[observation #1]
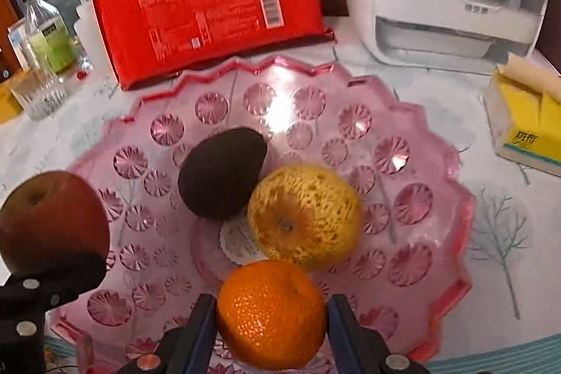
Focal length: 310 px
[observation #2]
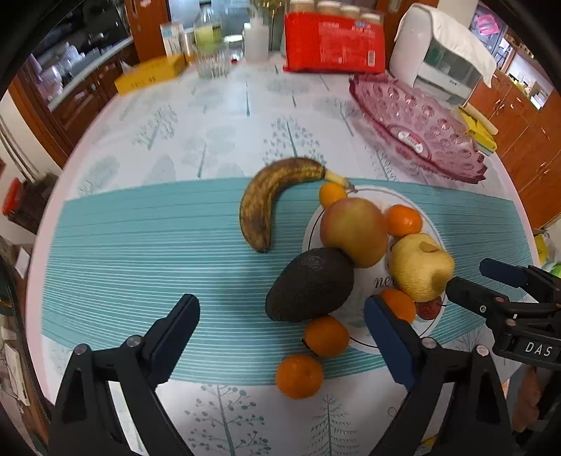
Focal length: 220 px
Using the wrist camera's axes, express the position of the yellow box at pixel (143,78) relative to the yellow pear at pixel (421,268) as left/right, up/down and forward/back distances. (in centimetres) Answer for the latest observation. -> left by 46.7 / up by 42.6 / forward by 18.5
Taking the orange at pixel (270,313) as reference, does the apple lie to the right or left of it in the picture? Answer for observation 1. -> left
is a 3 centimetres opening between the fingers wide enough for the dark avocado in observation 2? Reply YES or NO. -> NO
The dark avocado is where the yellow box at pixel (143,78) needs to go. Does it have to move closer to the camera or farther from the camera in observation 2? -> closer
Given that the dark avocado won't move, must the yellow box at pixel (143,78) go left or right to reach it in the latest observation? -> right
